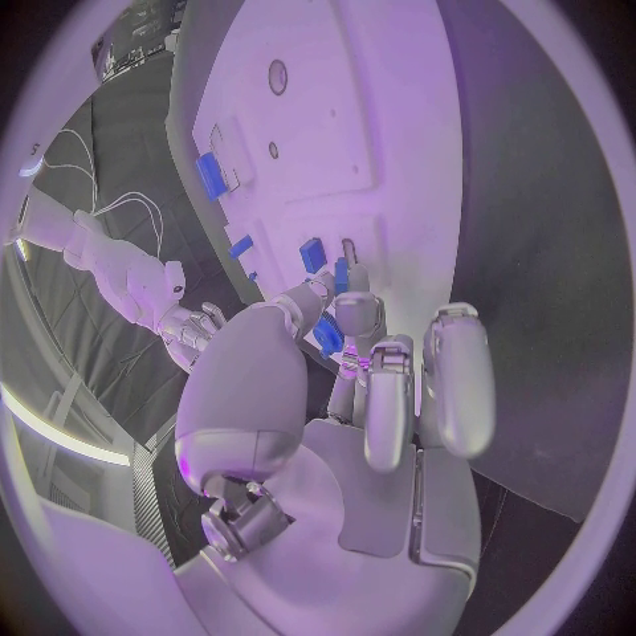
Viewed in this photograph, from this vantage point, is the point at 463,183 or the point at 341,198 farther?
the point at 341,198

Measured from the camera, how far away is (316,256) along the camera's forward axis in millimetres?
157

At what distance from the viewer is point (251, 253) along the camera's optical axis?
11.37 inches

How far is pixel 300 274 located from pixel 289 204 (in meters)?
0.082

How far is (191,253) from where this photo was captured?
0.871m

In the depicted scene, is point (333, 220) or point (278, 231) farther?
point (278, 231)

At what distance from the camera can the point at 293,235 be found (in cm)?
19.1

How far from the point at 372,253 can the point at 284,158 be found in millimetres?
98

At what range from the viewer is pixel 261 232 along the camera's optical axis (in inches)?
9.28

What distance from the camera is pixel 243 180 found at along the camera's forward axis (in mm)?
173

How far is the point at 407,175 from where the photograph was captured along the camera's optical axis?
0.082 m

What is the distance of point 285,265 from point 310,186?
13.0 centimetres

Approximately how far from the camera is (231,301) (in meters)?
1.186

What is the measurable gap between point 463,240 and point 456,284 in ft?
0.084

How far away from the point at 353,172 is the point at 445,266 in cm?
7.5

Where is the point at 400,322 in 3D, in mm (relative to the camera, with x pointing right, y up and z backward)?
(71, -2, -152)

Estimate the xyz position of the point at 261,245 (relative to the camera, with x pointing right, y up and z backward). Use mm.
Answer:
(-86, 86, -245)

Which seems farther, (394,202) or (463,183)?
(394,202)

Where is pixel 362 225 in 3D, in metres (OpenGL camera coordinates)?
(0.029, 0.053, -0.118)

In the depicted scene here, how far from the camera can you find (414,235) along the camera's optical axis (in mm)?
100

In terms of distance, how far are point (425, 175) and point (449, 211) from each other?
0.020 metres

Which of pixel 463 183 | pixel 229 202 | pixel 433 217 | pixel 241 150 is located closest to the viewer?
pixel 463 183

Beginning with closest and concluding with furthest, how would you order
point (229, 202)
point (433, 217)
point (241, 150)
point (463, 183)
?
point (463, 183) → point (433, 217) → point (241, 150) → point (229, 202)
